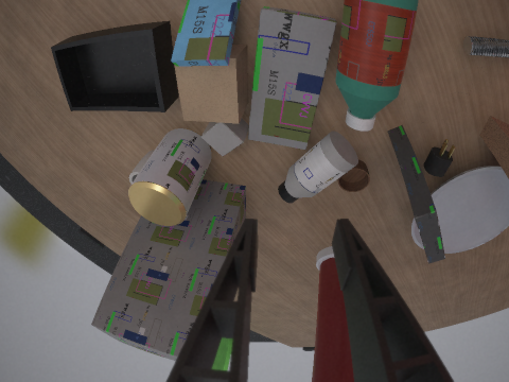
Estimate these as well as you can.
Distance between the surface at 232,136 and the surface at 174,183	8.2 cm
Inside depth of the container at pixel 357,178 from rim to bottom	1.6 cm
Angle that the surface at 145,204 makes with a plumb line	90°
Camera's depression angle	43°
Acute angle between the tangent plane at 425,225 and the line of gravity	90°
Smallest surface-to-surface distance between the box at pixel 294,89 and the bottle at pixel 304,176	0.4 cm
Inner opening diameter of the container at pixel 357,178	3.8 cm
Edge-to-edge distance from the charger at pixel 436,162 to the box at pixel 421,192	0.8 cm
